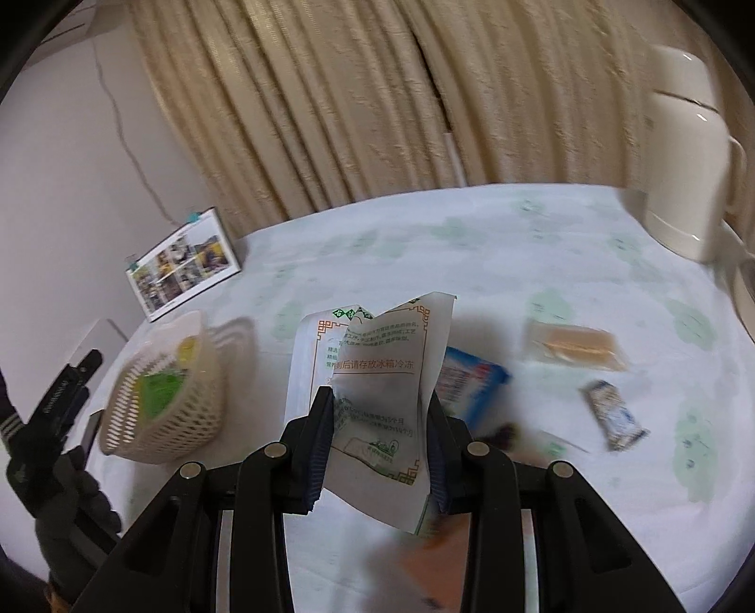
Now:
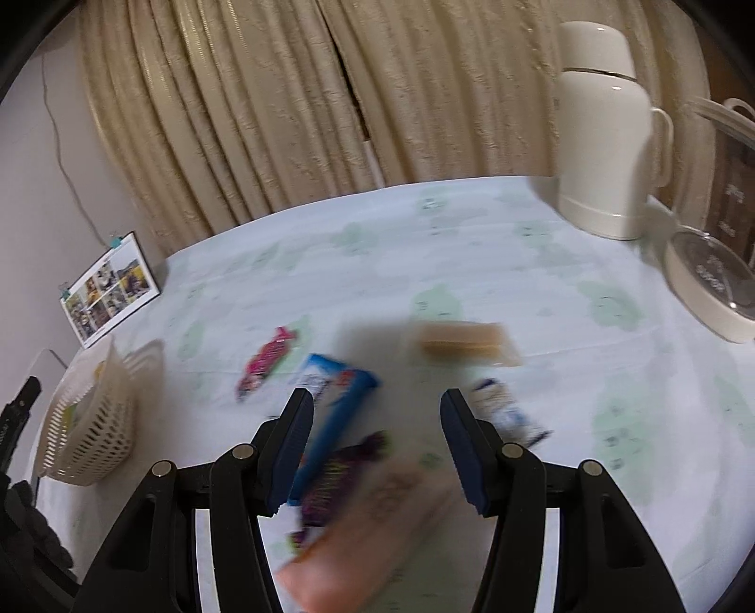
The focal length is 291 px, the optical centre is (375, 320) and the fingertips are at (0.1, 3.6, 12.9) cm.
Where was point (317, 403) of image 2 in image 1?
[456, 394]
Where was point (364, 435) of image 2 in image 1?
[496, 426]
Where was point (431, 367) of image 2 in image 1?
[551, 366]
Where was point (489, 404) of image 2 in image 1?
[605, 403]
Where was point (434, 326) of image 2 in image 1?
[555, 328]
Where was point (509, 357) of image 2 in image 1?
[620, 363]
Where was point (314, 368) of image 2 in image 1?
[451, 360]
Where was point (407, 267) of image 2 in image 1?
[517, 268]
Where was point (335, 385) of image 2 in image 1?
[474, 378]
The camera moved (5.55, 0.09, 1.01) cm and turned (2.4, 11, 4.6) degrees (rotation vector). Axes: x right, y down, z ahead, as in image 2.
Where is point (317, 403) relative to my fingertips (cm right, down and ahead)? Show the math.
Same point in image 1: (456, 394)
Lens distortion: too large to triangulate
Depth by eye ≈ 16.4 cm
Right of the camera ≈ -3.4 cm
Down from the camera ≈ 4.9 cm
Offset = (right, down, depth) − fingertips = (-3.4, 4.9, 16.4) − (0.1, 3.6, 12.9) = (-3.5, 1.3, 3.5) cm
Between the fingers? no
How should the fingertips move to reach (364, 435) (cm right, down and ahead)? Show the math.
Same point in image 1: (496, 426)
Lens distortion: too large to triangulate
Depth by eye ≈ 16.5 cm
Right of the camera ≈ -0.7 cm
Down from the camera ≈ 6.9 cm
Offset = (right, down, depth) − fingertips = (-0.7, 6.9, 16.5) − (0.1, 3.6, 12.9) = (-0.8, 3.3, 3.6) cm
Between the fingers? no
